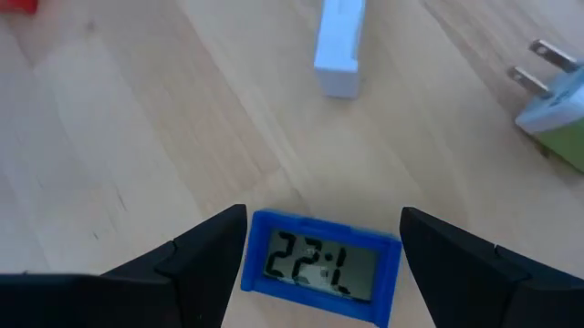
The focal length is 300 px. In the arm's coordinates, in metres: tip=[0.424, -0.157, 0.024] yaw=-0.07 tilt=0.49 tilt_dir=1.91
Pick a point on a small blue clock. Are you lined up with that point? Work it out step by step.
Small blue clock: at (318, 264)
Where the gripper would land: (329, 214)
Offset right in the picture ~ -0.004 m
Offset up in the picture ~ -0.020 m
Picture right, in the arm's axes = (cos(yaw), sin(yaw)) = (cos(-0.07), sin(-0.07)) = (0.998, -0.070)
Picture up, in the arm's axes = (-sin(yaw), cos(yaw)) = (0.070, 0.998)
Move = offset right * picture right + offset up * picture up = -0.004 * (0.998, -0.070) + (-0.020) * (0.070, 0.998) = (-0.005, -0.020) m
Goal = tip + move = (0.424, -0.157) + (-0.005, -0.020) = (0.419, -0.177) m
Distance to move = sqrt((-0.005)**2 + (-0.020)**2) = 0.021 m
Lined up (within 0.02 m)? 0.021 >= 0.02, so no
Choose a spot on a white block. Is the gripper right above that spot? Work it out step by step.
White block: at (339, 50)
Where the gripper would land: (329, 214)
Offset right in the picture ~ 0.008 m
Offset up in the picture ~ 0.062 m
Picture right, in the arm's axes = (cos(yaw), sin(yaw)) = (cos(-0.07), sin(-0.07)) = (0.998, -0.070)
Picture up, in the arm's axes = (-sin(yaw), cos(yaw)) = (0.070, 0.998)
Move = offset right * picture right + offset up * picture up = 0.008 * (0.998, -0.070) + 0.062 * (0.070, 0.998) = (0.012, 0.061) m
Goal = tip + move = (0.424, -0.157) + (0.012, 0.061) = (0.436, -0.096) m
Distance to move = sqrt(0.012**2 + 0.061**2) = 0.062 m
Lined up (within 0.02 m)? 0.062 >= 0.02, so no
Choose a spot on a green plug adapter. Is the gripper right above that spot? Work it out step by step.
Green plug adapter: at (557, 100)
Where the gripper would land: (329, 214)
Offset right in the picture ~ 0.082 m
Offset up in the picture ~ 0.042 m
Picture right, in the arm's axes = (cos(yaw), sin(yaw)) = (cos(-0.07), sin(-0.07)) = (0.998, -0.070)
Picture up, in the arm's axes = (-sin(yaw), cos(yaw)) = (0.070, 0.998)
Move = offset right * picture right + offset up * picture up = 0.082 * (0.998, -0.070) + 0.042 * (0.070, 0.998) = (0.085, 0.036) m
Goal = tip + move = (0.424, -0.157) + (0.085, 0.036) = (0.509, -0.121) m
Distance to move = sqrt(0.085**2 + 0.036**2) = 0.092 m
Lined up (within 0.02 m)? 0.092 >= 0.02, so no
